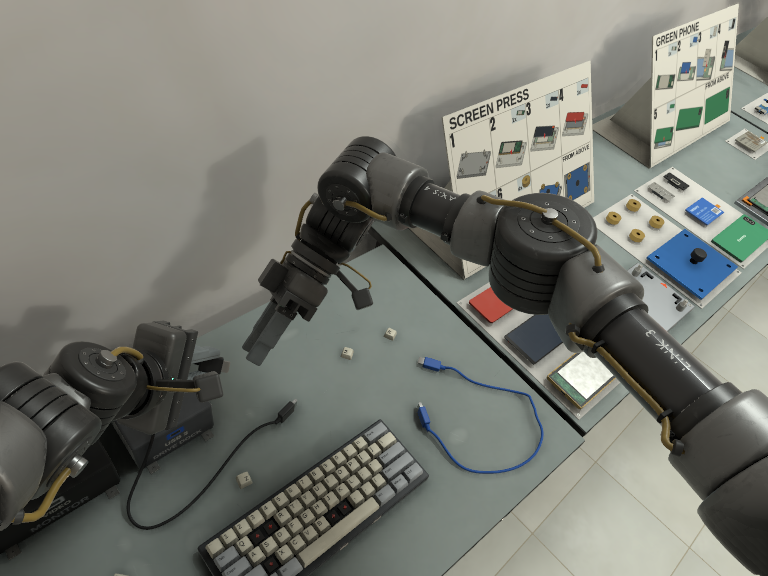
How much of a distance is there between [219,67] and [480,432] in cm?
62.7

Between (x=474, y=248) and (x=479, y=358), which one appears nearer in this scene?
(x=474, y=248)

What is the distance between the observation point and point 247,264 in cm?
98.2

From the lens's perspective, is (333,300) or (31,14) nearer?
(31,14)

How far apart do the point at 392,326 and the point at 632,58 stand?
1120mm

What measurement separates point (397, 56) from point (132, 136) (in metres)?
0.426

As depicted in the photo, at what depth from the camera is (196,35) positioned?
64.3 cm

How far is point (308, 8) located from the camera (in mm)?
725

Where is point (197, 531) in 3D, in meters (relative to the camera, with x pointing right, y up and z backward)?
(-0.238, -0.310, -0.753)

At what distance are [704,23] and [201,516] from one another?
5.025ft

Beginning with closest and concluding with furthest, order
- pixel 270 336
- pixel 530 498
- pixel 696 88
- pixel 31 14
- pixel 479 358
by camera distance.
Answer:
pixel 31 14 < pixel 270 336 < pixel 479 358 < pixel 696 88 < pixel 530 498

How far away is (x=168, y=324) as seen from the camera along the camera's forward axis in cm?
66.1

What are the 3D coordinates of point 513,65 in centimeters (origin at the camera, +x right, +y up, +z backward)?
(25.7, 44.1, -117.2)

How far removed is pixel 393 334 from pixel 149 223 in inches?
16.59

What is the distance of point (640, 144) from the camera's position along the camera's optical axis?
1502 mm

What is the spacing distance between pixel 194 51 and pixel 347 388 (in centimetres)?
51.9

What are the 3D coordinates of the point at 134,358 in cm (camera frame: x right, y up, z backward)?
(-24.3, -6.9, -57.4)

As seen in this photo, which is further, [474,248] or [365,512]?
[365,512]

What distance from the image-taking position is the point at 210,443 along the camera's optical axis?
0.830 metres

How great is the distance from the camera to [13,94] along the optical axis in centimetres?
55.1

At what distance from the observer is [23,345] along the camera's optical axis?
75.7 cm

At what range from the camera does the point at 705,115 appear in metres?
1.551

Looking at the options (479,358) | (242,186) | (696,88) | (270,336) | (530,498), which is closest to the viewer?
(270,336)
